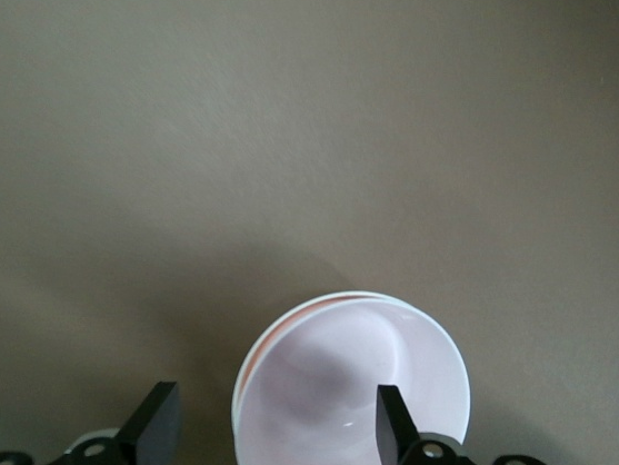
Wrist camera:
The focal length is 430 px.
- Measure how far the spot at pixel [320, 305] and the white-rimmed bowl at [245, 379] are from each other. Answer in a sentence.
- A string stretched from the spot at pixel [320, 305] to the white-rimmed bowl at [245, 379] would measure 0.054m.
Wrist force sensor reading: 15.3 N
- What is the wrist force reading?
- The wrist force sensor reads 15.3 N.
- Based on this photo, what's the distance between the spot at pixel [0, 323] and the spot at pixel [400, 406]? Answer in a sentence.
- Measured point to point, the spot at pixel [0, 323] and the spot at pixel [400, 406] are 0.224m apart.
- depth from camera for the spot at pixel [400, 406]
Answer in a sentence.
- The spot at pixel [400, 406] lies at roughly 0.135m from the camera.
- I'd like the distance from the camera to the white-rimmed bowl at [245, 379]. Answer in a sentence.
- Looking through the camera, the white-rimmed bowl at [245, 379] is about 0.217m away.
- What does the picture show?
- A robot gripper's two dark fingers are over nested, white-rimmed round containers on a plain brownish-grey surface.
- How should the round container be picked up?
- Grip it gently by the rim, with one finger inside and one outside.
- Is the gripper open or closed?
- Open
